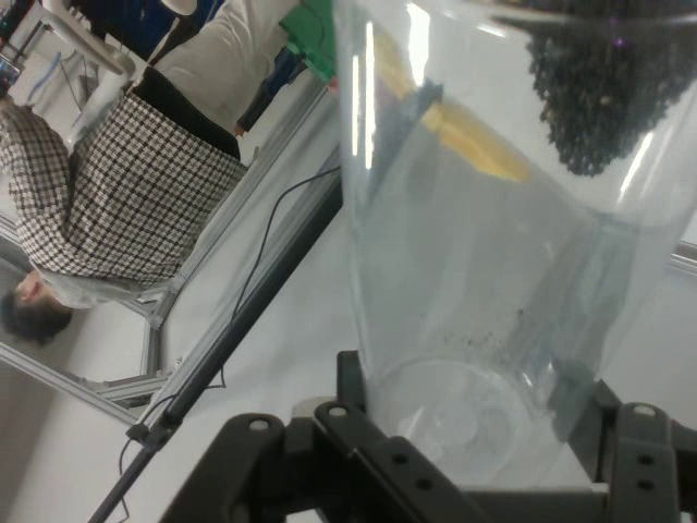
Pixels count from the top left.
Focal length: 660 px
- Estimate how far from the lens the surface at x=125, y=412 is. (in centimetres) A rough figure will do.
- 171 centimetres from the camera.
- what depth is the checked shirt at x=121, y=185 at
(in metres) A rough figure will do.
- The checked shirt at x=121, y=185 sits about 1.26 metres away.
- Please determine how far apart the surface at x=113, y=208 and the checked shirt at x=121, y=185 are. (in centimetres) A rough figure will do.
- About 5 centimetres.
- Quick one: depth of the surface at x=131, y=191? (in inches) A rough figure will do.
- Roughly 50 inches from the viewpoint.
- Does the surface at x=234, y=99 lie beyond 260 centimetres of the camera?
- No.
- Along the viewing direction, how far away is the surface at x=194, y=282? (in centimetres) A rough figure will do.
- Its depth is about 220 centimetres.
